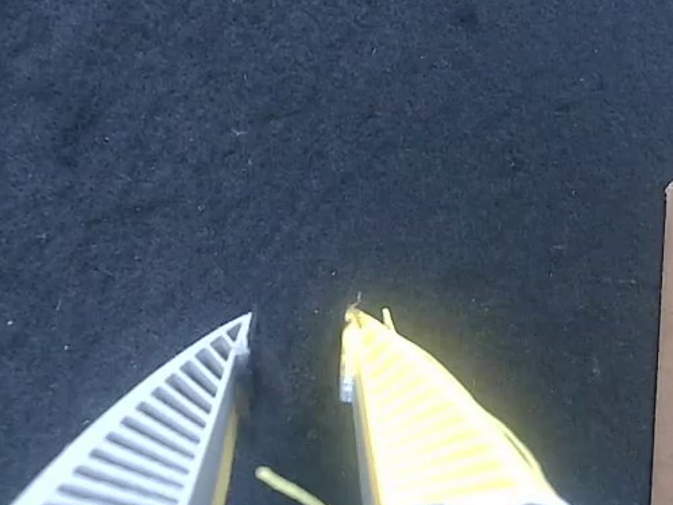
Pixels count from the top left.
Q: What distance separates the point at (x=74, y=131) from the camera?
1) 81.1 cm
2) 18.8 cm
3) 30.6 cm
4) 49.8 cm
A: 2)
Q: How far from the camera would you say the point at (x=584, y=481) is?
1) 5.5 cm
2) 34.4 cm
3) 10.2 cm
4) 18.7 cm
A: 4)
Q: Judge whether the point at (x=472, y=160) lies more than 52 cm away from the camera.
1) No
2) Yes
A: 1)
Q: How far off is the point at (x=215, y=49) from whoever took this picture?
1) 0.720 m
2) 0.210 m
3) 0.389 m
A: 2)
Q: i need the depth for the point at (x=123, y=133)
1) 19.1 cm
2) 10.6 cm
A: 1)
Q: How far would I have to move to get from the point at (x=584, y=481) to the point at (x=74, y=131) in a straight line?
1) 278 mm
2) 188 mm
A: 2)
